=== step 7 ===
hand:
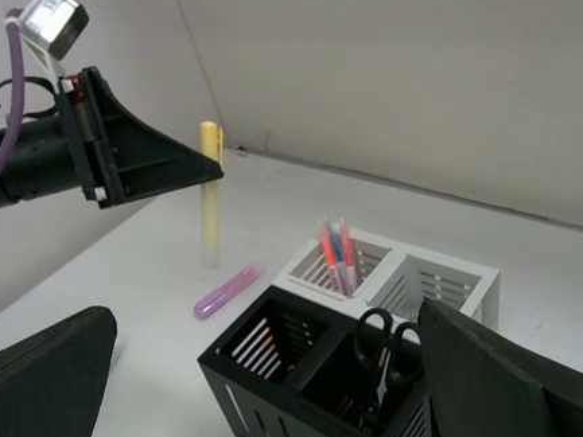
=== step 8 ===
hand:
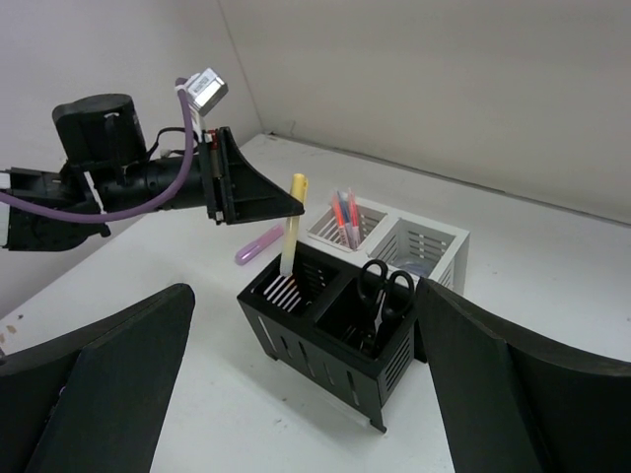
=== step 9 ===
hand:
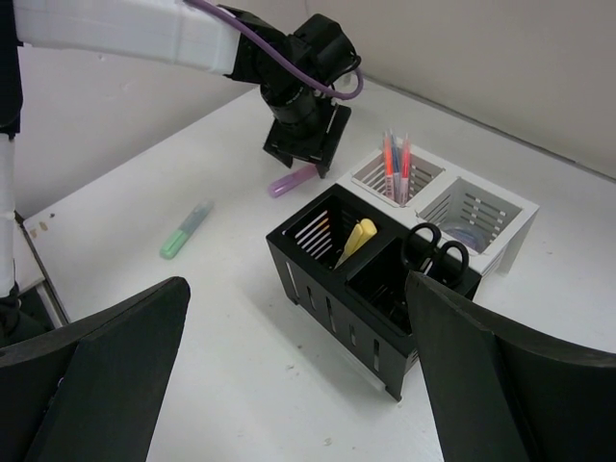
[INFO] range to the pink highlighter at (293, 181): 24.5 inches
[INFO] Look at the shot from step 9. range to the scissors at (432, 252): 13.6 inches
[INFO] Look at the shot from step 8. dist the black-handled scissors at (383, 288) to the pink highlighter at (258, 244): 13.0 inches
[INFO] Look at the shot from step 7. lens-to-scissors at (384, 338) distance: 16.2 inches
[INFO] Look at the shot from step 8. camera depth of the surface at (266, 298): 18.4 inches
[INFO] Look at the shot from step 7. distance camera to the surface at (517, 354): 3.9 inches
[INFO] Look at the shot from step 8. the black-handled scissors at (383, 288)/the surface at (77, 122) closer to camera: the surface at (77, 122)
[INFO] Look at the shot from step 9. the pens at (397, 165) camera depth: 18.2 inches
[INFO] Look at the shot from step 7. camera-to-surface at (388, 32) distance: 28.6 inches
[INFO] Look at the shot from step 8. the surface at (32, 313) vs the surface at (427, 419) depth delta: 9.6 inches
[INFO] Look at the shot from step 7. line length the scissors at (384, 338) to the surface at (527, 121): 15.8 inches
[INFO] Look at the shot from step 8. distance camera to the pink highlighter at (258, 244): 26.7 inches
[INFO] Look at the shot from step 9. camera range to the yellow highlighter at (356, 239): 15.4 inches
